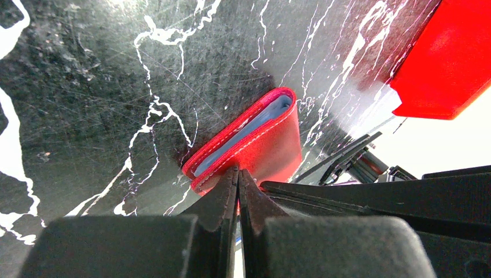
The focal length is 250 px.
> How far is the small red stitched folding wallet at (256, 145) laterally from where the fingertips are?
Best guess: 1.1cm right.
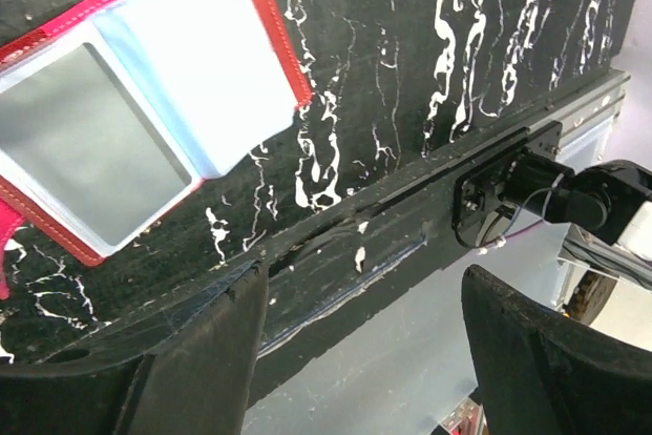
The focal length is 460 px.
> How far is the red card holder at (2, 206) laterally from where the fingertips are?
Best guess: 15.9cm left.
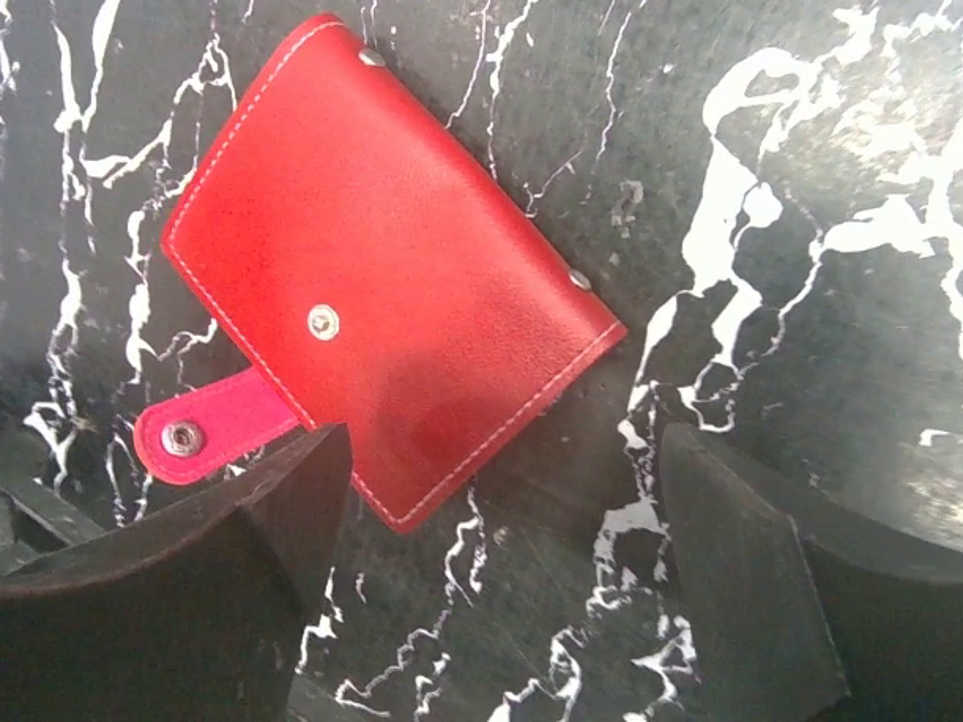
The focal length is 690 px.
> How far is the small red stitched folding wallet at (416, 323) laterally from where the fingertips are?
Best guess: 2.0cm left.
